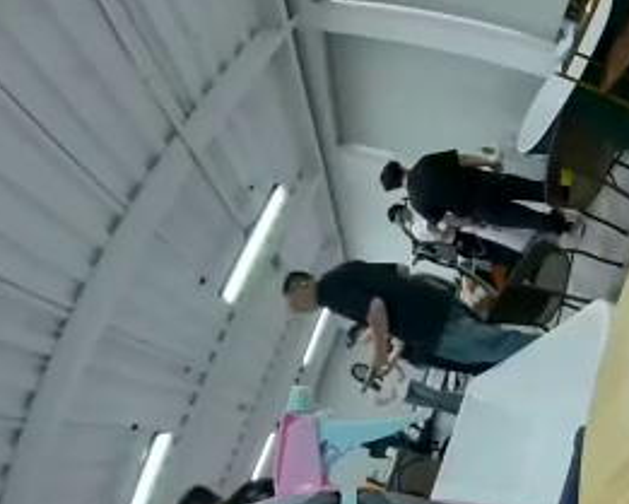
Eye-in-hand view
- Depth of point (97, 15) from the viewer?
- 5.1 ft.
- Checking: how far is point (528, 104) from my camera right now?
- 8.8 ft.
- How far does the camera sit from point (608, 230)?
- 5.9 ft.
- Along the viewing direction, how far away is point (606, 49)?
- 4.6 ft.
- Depth comparison between point (492, 208) and point (307, 360): which is farther?
- Point (307, 360).
- Looking at this photo, what's the depth of point (543, 399)?
- 2.8 ft.
